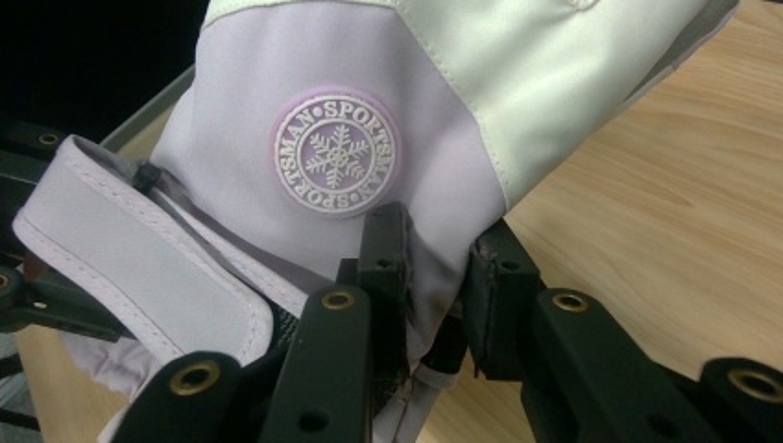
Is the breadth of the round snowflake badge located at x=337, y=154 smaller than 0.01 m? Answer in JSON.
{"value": false}
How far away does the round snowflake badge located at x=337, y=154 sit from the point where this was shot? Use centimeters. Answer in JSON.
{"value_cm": 8.4}
